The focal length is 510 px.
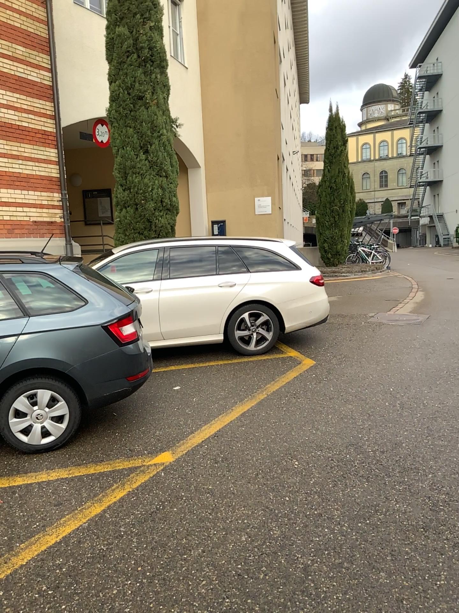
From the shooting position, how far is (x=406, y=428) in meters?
3.95

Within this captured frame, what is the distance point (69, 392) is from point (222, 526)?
164 cm

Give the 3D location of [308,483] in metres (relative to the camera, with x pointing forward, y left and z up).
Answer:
(3.19, -0.50, -1.15)

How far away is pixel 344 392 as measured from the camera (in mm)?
4727

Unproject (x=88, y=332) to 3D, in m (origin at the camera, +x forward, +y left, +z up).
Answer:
(3.84, 1.06, -0.25)

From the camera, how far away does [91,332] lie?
3844 millimetres

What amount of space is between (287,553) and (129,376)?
202cm

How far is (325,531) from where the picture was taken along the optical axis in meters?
2.70

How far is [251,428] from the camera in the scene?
13.4 feet

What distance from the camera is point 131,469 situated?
3.48m

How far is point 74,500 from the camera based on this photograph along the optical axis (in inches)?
122

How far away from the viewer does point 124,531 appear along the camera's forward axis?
278cm

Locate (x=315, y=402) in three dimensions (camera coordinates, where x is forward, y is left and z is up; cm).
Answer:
(455, -78, -92)

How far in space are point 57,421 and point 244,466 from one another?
4.74ft

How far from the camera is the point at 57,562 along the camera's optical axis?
2535 mm

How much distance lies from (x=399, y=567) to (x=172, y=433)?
2.07m

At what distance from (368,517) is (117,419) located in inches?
93.1
